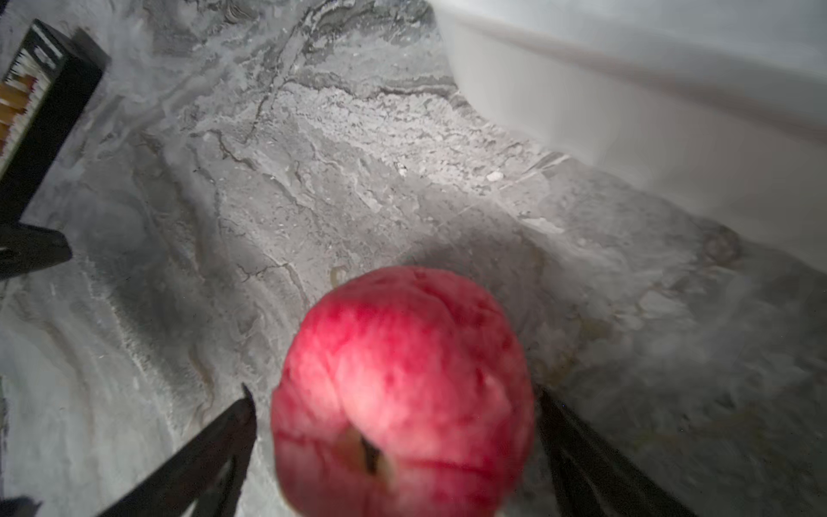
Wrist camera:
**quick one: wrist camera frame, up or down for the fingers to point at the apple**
Up in the wrist-cam view.

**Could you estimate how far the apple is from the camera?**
The camera is 5.6cm from the apple.

